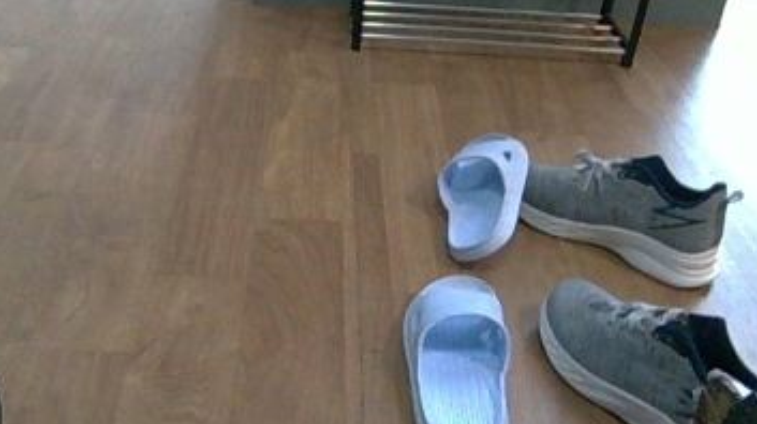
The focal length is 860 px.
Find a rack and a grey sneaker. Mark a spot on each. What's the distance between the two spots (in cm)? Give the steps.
Rack: pixel (575, 35), depth ~ 156.7 cm
Grey sneaker: pixel (629, 206), depth ~ 95.0 cm
Difference in the image plane ~ 36.0 cm
Depth difference = 156.7 - 95.0 = 61.7 cm
Distance = sqrt(difference in the image plane**2 + depth difference**2) = sqrt(36.0**2 + 61.7**2) = 71.4 cm
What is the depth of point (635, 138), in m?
1.237
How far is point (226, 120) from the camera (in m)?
1.260
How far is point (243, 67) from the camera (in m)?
1.420
